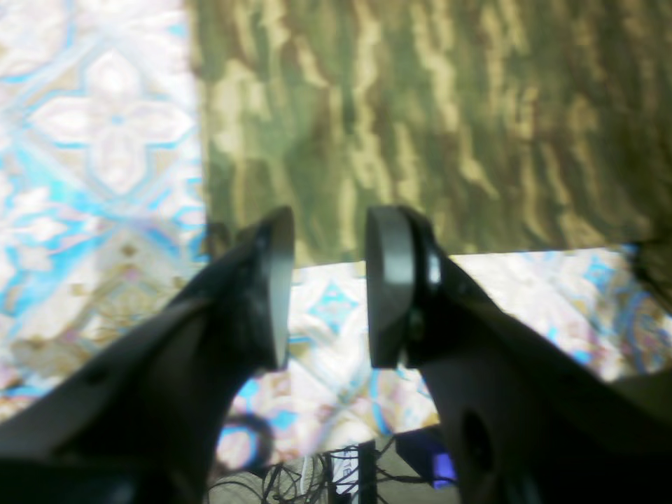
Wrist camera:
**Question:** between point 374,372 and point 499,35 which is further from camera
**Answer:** Point 499,35.

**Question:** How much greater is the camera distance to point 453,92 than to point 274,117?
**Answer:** 1.9 inches.

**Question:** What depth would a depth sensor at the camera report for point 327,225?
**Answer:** 10.3 inches.

